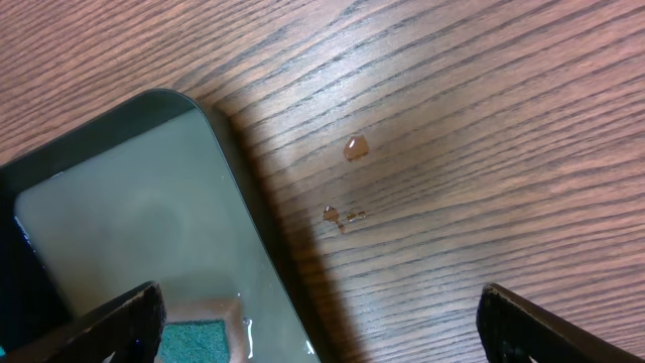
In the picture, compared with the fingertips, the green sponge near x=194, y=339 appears lower.
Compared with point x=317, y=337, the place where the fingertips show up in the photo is higher.
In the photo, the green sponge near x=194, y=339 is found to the left of the gripper.
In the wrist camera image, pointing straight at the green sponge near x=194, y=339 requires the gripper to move down.
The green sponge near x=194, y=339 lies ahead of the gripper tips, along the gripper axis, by 6.4 centimetres.
